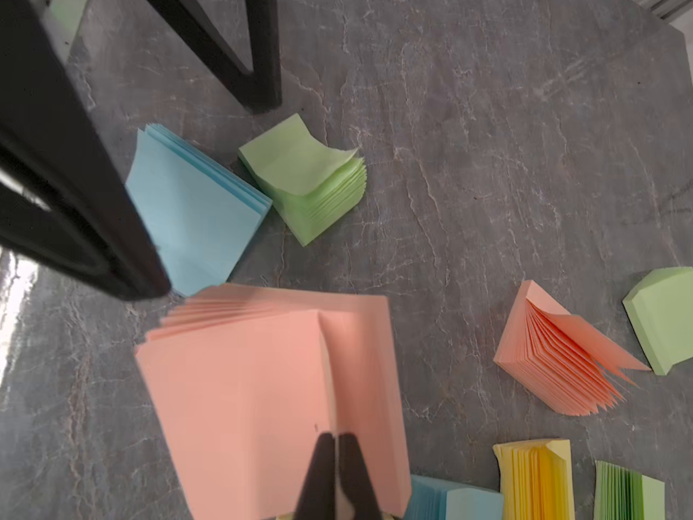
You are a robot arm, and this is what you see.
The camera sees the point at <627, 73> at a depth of 48.1 cm.
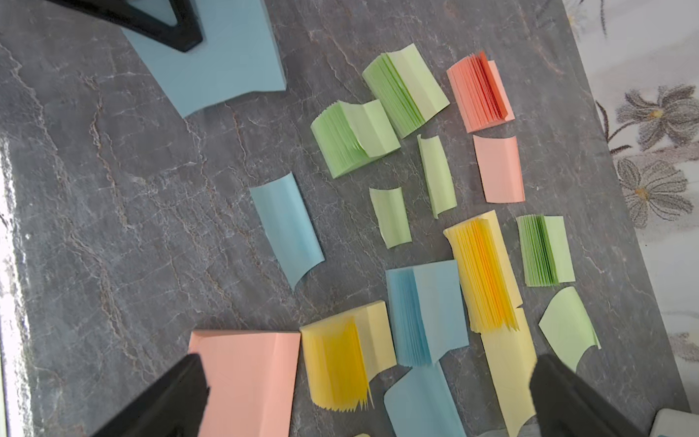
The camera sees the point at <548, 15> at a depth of 50.6 cm.
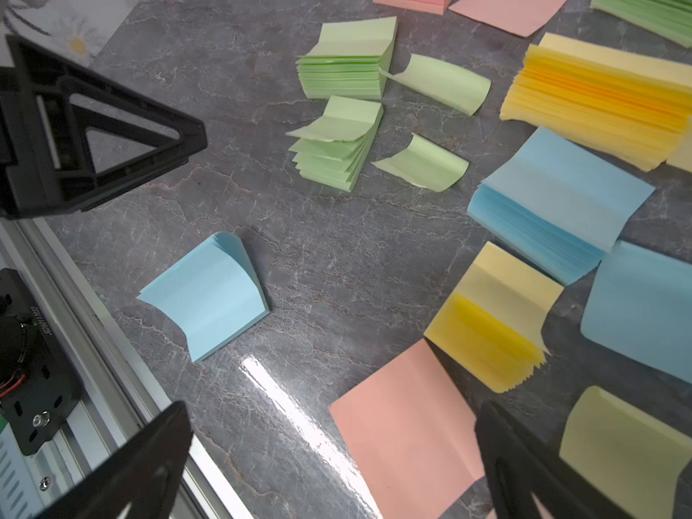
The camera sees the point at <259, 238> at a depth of 27.5 cm.
